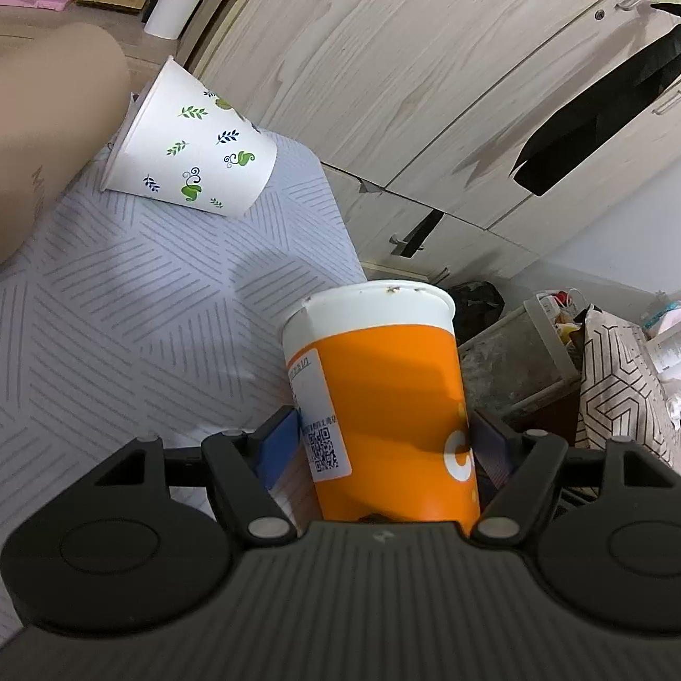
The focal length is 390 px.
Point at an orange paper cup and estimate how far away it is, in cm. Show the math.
Pixel: (371, 353)
Endpoints: (301, 421), (465, 401)
Span in the image = √((465 - 301)² + (421 - 401)²) = 165 px
Real span ≈ 6.1 cm
Distance from the camera = focal length · real span / span in the image = 390 · 6.1 / 165 = 14.4 cm
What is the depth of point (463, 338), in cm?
114.2
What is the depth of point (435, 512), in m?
0.124
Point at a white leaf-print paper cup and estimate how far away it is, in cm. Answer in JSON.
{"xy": [182, 145], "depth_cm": 14.8}
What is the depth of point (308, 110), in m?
0.482
